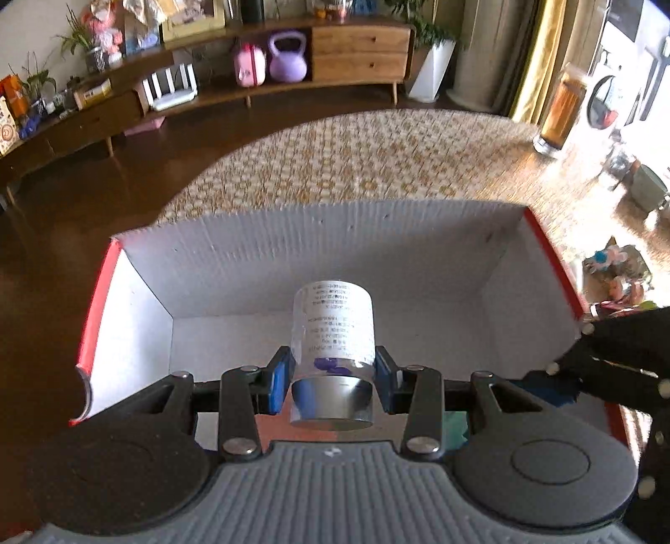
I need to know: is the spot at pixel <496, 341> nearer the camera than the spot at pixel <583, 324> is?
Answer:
No.
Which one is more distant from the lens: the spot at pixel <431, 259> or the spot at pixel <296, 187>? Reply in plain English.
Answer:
The spot at pixel <296, 187> is the more distant one.
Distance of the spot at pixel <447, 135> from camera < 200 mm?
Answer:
No.
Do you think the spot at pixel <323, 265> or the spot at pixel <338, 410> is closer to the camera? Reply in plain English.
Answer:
I'd say the spot at pixel <338, 410>.
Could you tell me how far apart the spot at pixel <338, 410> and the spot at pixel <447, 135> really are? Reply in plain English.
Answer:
Approximately 458 mm.
